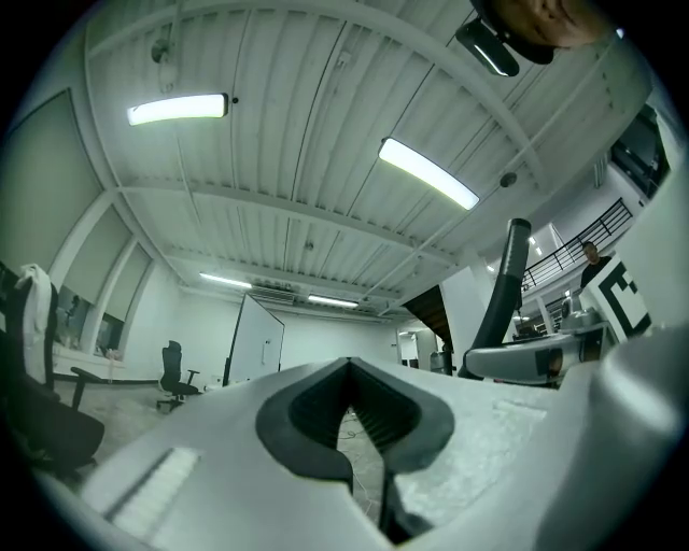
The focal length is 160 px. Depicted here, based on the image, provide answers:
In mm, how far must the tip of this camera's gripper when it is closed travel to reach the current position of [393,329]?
5376

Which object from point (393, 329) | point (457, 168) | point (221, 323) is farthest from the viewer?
point (393, 329)

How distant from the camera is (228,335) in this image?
3.24 meters

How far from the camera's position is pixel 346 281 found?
3.50 m

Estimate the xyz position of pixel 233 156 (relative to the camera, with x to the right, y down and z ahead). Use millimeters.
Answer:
(-1153, -1229, 1234)

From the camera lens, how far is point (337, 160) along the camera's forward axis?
138.9 centimetres

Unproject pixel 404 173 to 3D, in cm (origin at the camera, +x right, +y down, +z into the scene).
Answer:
(60.2, -106.8, 146.7)

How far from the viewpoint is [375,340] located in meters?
4.67

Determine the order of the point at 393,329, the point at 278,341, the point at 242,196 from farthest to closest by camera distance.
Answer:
the point at 393,329 → the point at 278,341 → the point at 242,196

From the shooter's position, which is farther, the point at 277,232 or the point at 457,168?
the point at 277,232

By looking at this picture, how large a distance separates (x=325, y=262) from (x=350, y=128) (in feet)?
6.80

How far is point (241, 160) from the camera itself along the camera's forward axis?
50.92 inches

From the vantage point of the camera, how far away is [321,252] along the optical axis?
2.65 meters

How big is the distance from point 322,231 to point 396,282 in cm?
206.5

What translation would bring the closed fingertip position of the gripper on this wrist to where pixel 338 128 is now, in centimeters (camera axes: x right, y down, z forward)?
(-7.3, -133.8, 100.8)

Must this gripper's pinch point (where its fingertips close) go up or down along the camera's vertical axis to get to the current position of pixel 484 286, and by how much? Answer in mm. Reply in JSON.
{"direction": "down", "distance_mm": 98}

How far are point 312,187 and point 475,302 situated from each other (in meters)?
3.13

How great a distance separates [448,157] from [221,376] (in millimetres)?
5222

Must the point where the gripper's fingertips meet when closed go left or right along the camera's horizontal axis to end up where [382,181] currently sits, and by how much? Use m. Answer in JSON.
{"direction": "right", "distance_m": 0.383}

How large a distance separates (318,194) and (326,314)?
3.25 metres

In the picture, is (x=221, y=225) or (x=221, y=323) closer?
(x=221, y=225)

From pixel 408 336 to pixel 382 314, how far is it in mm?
1153

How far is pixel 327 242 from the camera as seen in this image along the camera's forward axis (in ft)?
7.99

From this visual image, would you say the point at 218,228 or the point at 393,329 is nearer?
the point at 218,228

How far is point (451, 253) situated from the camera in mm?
2571

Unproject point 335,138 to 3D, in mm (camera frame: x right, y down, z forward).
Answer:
(-96, -1242, 1195)

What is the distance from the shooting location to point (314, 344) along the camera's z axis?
400.0 cm
